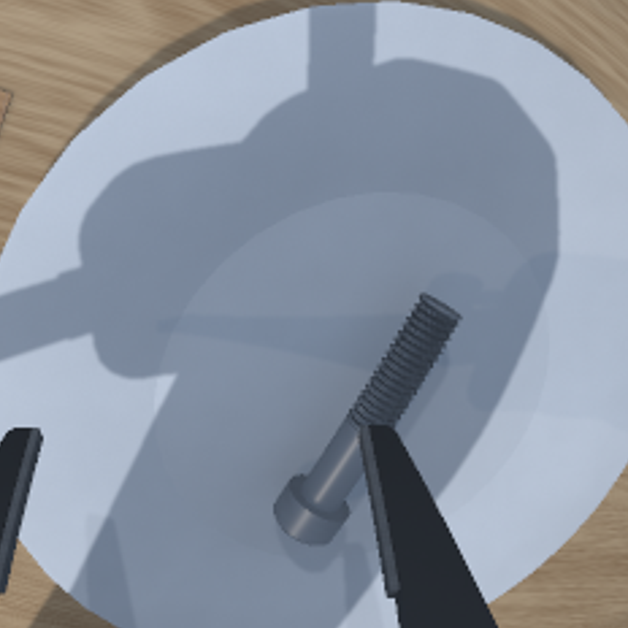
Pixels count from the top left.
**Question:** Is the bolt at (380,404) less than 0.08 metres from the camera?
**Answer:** No

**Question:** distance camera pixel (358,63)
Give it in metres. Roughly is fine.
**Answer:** 0.14 metres

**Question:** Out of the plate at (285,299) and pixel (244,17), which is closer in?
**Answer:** Pixel (244,17)

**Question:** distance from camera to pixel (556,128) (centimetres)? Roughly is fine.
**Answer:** 17 centimetres

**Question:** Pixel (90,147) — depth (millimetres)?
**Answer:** 132 millimetres

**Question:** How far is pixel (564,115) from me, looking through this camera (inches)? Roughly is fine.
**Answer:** 6 inches

